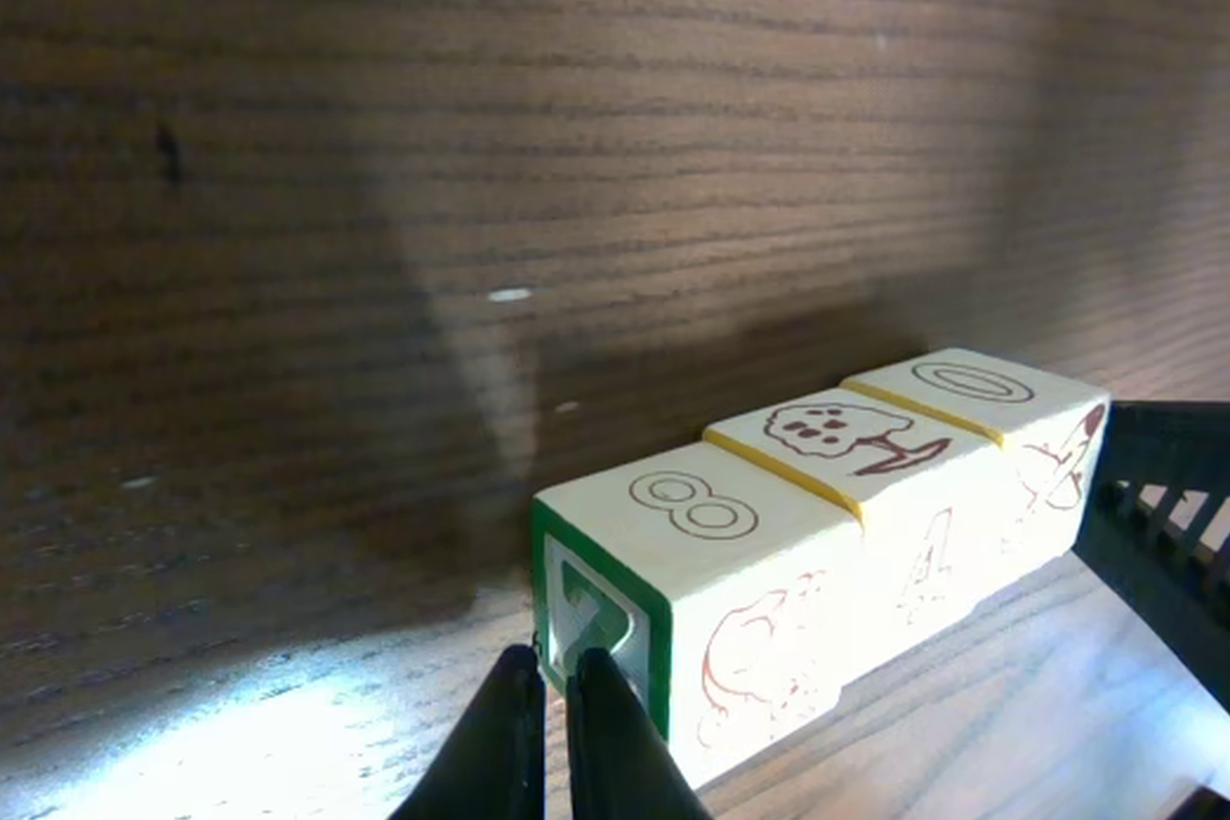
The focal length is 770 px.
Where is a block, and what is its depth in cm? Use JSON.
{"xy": [696, 554], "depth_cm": 8.6}
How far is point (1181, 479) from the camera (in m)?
0.118
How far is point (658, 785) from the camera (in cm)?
6.1
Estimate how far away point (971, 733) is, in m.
0.216
